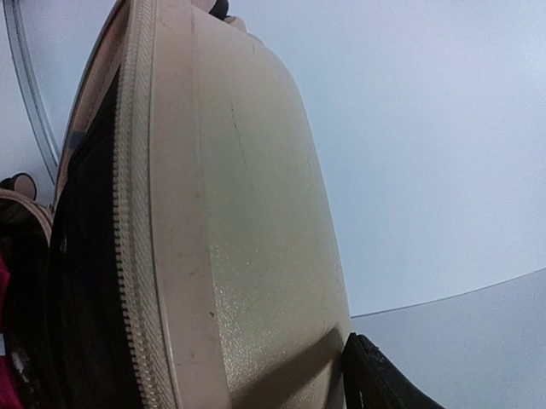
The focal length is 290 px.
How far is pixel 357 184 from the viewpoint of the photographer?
387 mm

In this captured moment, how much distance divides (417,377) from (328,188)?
317 mm

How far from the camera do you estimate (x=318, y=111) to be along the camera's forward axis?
355 millimetres

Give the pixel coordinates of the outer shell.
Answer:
(247, 213)

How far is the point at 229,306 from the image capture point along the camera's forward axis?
0.213ft

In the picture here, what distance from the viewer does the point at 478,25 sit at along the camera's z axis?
0.26 m

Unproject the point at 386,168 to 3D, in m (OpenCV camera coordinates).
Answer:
(0.160, -0.050, 0.369)

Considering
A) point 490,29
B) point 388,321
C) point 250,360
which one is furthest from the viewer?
point 388,321

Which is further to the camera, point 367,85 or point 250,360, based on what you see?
point 367,85

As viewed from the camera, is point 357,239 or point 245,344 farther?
point 357,239

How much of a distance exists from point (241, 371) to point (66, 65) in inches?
22.13

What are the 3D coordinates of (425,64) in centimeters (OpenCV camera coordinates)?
(19.6, -17.6, 30.0)

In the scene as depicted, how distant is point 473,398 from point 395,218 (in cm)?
29.4

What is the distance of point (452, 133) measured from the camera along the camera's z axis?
0.33 m

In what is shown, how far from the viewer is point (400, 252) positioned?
0.42 metres

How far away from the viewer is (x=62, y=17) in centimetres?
35.7

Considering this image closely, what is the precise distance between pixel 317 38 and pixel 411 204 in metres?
0.26

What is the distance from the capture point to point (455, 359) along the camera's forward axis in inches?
13.50
